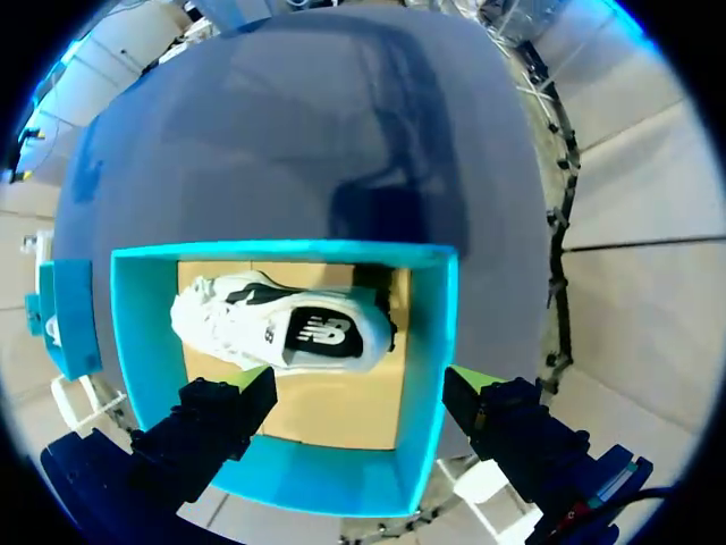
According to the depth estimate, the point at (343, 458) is 282 mm from the camera.
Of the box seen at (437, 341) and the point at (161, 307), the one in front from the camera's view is the box seen at (437, 341).
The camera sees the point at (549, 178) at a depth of 1023 mm.
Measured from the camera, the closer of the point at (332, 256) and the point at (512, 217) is the point at (332, 256).
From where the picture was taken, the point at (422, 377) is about 219 mm away.
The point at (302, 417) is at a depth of 304 mm.
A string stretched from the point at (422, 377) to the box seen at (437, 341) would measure 59 mm.
